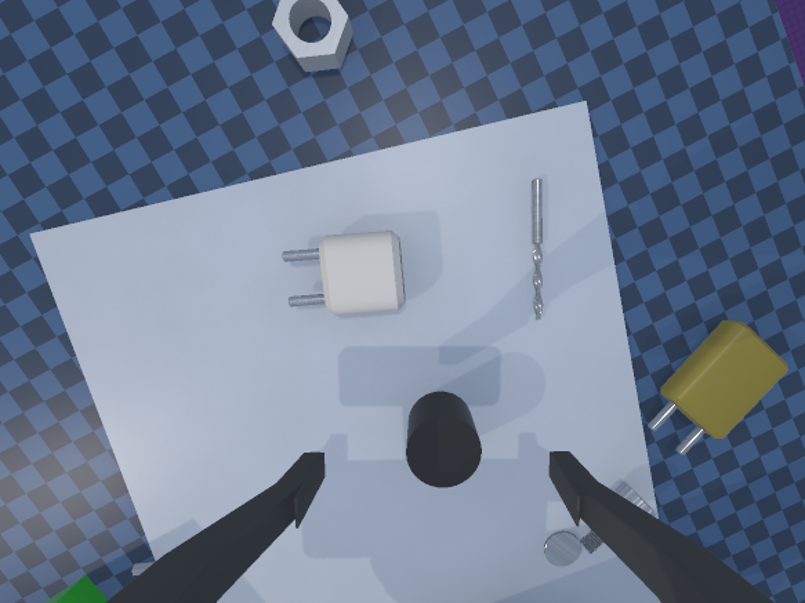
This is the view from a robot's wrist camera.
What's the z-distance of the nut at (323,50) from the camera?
Close to 17.4 centimeters.
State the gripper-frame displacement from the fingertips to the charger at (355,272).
Looks like 3.3 centimeters left, 6.7 centimeters up and 3.1 centimeters forward.
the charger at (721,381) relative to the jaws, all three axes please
12.7 centimeters right, 1.9 centimeters up and 4.2 centimeters forward to get there.
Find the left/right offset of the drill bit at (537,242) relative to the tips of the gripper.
Maybe 4.5 centimeters right.
